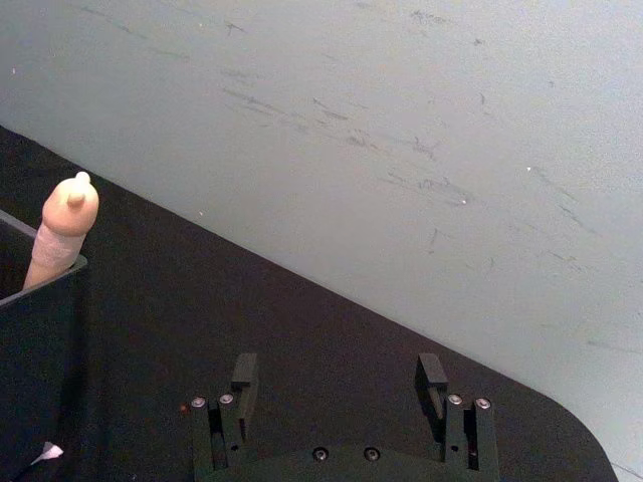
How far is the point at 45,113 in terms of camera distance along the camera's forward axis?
0.493m

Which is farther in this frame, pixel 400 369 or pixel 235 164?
pixel 235 164

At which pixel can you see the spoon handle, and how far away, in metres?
[61, 236], 0.145 metres

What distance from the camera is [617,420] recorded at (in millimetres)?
427

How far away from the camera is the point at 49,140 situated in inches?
19.86

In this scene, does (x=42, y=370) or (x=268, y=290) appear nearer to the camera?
(x=42, y=370)

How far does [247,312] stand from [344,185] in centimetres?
16.3

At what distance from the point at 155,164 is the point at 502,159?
383 mm

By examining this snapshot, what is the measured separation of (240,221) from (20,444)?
302 mm

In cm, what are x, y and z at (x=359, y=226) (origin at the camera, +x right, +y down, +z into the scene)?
(4.3, -1.6, 42.9)

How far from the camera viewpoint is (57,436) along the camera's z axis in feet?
0.814

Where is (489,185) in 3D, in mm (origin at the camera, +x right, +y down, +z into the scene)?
(162, -54, 375)

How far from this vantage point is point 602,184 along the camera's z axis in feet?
1.140

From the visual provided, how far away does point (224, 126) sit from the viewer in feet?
1.414

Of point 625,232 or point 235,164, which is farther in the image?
point 235,164

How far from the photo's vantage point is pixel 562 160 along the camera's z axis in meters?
0.350

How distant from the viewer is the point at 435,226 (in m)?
0.405

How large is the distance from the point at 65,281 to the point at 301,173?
0.294 metres
